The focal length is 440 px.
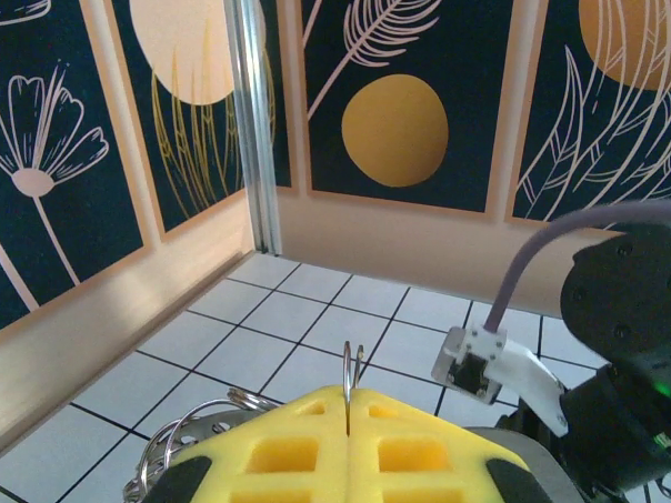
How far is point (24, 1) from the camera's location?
0.433 metres

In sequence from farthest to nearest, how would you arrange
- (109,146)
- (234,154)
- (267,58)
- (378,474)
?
1. (234,154)
2. (267,58)
3. (109,146)
4. (378,474)

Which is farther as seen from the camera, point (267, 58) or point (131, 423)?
point (267, 58)

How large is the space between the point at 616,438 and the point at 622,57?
0.509 m

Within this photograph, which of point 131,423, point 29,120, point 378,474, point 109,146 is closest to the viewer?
point 378,474

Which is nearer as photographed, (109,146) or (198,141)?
(109,146)

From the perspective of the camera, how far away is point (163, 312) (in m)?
0.671

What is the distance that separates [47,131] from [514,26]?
1.904 ft

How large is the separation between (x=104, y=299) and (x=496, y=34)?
0.628 meters

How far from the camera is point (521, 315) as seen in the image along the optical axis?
638mm

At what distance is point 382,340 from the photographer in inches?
23.68

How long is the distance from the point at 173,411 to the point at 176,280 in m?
0.247

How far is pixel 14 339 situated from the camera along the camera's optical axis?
0.478m

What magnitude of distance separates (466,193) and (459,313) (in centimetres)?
19.2

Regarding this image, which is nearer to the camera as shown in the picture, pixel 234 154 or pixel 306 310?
pixel 306 310

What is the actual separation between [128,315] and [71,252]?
5.23 inches

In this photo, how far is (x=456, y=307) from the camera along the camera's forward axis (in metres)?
0.665

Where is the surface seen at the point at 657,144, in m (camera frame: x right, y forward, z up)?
(0.419, 0.563, 0.139)

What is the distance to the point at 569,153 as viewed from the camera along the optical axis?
610mm

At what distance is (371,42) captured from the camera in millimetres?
654

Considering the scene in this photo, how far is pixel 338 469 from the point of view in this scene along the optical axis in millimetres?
62

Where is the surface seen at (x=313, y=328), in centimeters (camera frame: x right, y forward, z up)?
(-3.1, 63.0, -11.0)

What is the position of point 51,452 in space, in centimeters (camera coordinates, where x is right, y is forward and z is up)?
(-29.8, 45.9, -21.1)
